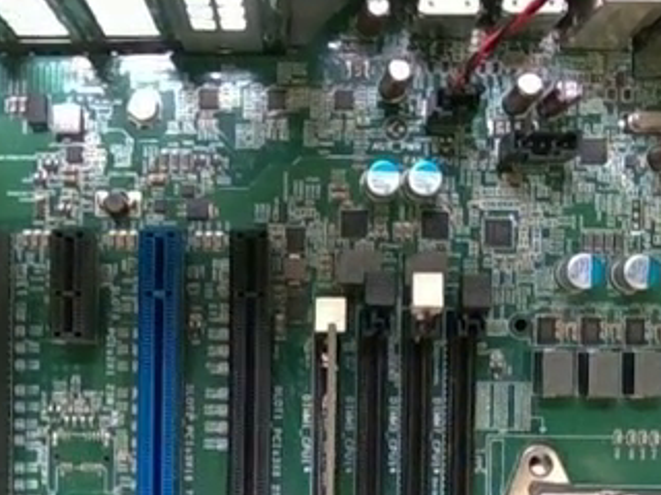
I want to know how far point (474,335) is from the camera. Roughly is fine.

~18 cm

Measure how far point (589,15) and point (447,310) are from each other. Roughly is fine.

~7 cm

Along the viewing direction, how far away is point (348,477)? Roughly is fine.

~18 cm

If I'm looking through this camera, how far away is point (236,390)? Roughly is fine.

~18 cm

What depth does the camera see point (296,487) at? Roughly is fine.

~18 cm

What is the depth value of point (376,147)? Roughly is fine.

~20 cm

